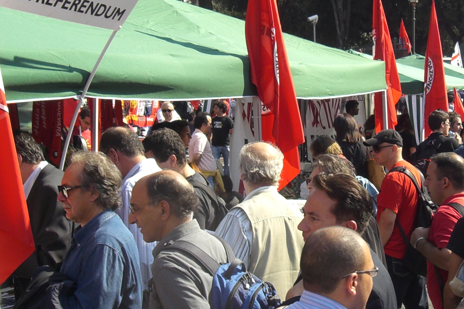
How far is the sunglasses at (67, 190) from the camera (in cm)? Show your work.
Endpoints: (57, 186), (82, 186)
Physical size ~ 8.8 cm
Apparent size = 82 - 57 = 25 px
Focal length ~ 1010 px
Depth = focal length * physical size / apparent size = 1010 * 8.8 / 25 = 355.5 cm
